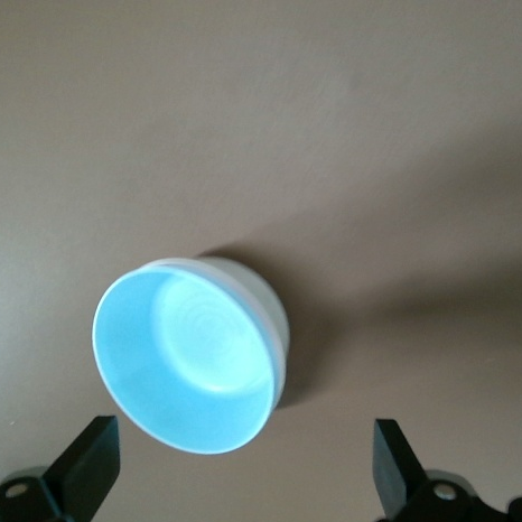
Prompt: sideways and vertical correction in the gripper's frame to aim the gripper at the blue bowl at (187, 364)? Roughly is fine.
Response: left by 5 centimetres, then down by 2 centimetres

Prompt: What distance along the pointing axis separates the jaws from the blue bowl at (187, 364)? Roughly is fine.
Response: 13 centimetres

